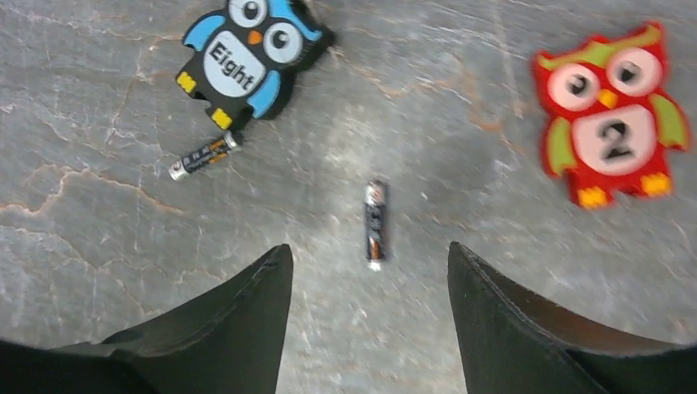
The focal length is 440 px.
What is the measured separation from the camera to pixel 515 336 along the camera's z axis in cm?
7.6

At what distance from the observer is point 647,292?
0.633 feet

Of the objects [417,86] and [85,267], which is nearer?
[417,86]

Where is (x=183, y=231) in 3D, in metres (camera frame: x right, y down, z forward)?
(-0.092, 0.019, 0.248)

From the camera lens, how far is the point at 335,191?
0.22 m

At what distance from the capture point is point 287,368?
0.802ft

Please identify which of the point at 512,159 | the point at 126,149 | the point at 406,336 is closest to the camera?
the point at 512,159

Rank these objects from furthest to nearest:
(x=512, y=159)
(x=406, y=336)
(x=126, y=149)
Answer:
(x=126, y=149)
(x=406, y=336)
(x=512, y=159)

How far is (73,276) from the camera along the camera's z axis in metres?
0.27

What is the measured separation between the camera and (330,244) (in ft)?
0.75

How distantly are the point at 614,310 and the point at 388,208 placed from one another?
11.9 centimetres

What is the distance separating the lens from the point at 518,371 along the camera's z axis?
75mm

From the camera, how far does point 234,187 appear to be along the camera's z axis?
236 millimetres

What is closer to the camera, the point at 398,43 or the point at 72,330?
the point at 398,43

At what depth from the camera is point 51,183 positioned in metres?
0.27

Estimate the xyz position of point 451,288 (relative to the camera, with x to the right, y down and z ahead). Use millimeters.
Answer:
(34, 30, 140)

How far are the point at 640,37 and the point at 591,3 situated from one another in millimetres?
29

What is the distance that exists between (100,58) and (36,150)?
0.232 feet

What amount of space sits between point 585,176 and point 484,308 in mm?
110

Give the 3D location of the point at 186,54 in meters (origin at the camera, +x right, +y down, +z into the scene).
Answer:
(-0.084, -0.074, 0.232)

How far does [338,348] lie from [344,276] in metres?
0.04

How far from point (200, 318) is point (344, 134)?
0.14 meters

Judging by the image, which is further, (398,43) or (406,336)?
(406,336)
